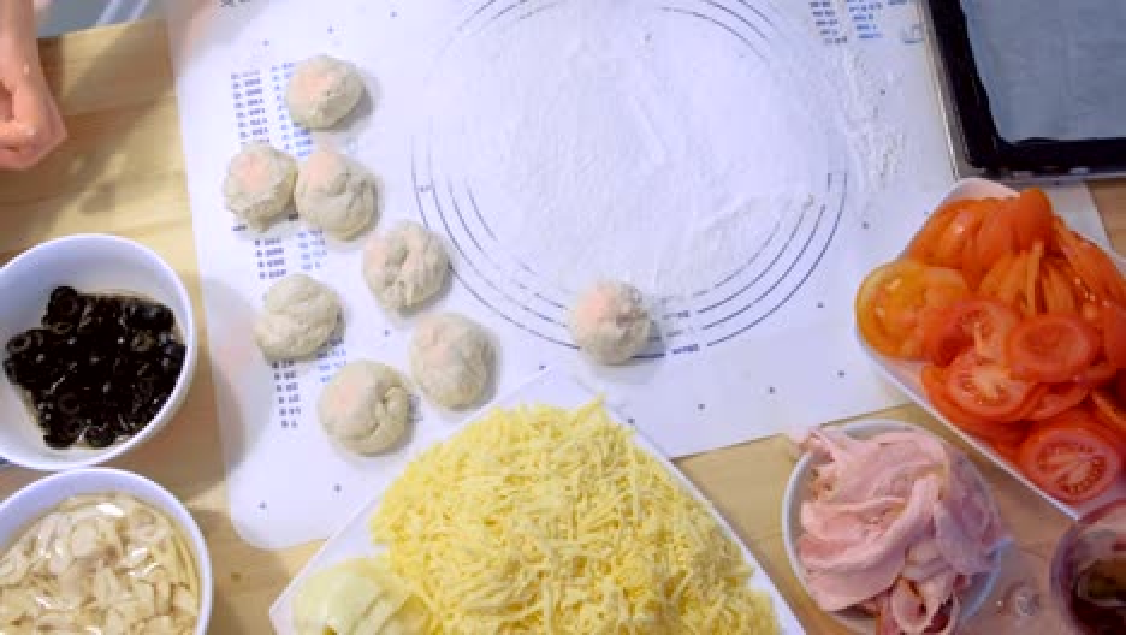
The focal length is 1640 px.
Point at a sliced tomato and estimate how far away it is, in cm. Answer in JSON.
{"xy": [903, 304], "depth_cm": 103.1}
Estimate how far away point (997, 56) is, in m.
1.136
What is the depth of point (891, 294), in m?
1.039
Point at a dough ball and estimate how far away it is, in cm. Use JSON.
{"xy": [451, 359], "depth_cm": 102.2}
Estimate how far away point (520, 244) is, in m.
1.091
